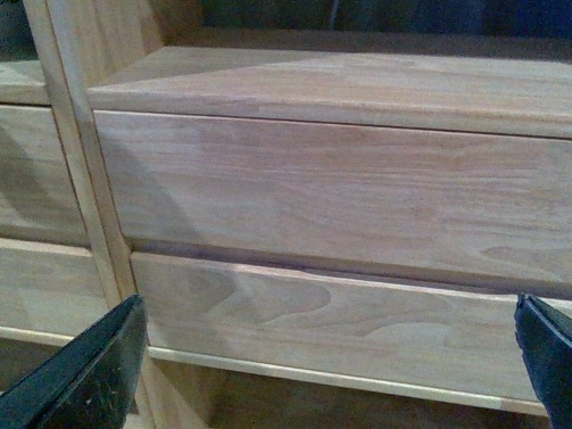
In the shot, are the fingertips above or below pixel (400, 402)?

The fingertips appear above pixel (400, 402) in the shot.

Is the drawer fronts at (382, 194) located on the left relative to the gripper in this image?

No.

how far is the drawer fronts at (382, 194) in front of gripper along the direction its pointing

Something like 26 cm.

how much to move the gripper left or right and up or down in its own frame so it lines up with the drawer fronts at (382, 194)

Move the gripper 7 cm to the right and 11 cm down.

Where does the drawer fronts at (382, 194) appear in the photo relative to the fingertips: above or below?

The drawer fronts at (382, 194) appears above the fingertips in the photo.

